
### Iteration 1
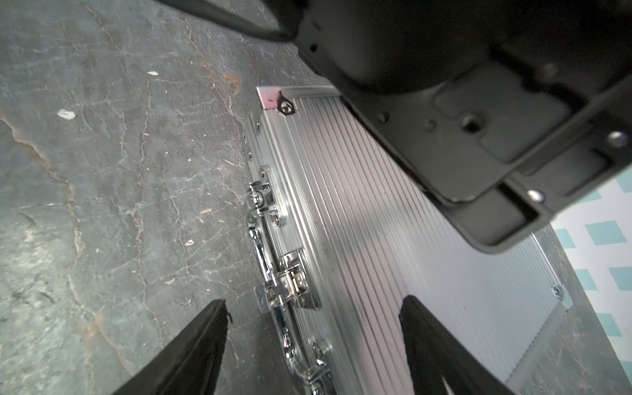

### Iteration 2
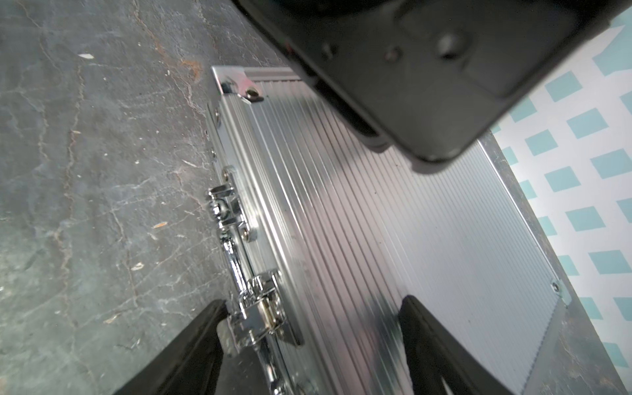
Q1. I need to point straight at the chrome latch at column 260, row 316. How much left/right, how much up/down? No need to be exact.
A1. Left: 21mm; up: 6mm.

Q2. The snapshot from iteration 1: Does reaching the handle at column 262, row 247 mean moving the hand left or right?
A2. Left.

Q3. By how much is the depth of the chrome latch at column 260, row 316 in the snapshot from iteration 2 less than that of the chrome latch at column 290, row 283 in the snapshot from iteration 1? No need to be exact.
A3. 26mm.

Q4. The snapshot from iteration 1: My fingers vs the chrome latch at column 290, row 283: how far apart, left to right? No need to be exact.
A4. Left: 11mm.

